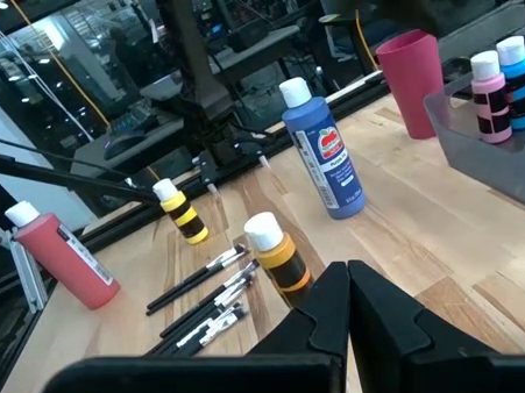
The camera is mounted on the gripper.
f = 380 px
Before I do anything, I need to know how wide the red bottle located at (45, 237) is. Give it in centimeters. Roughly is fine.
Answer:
5 cm
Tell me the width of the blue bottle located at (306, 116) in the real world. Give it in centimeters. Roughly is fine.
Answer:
5 cm
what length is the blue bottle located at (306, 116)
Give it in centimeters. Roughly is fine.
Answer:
17 cm
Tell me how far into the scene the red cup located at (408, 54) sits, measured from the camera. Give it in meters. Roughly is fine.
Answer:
0.46 m
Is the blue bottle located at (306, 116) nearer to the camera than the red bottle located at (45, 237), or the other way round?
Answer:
the blue bottle
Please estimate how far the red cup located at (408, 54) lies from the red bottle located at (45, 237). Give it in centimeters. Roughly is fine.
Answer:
50 cm
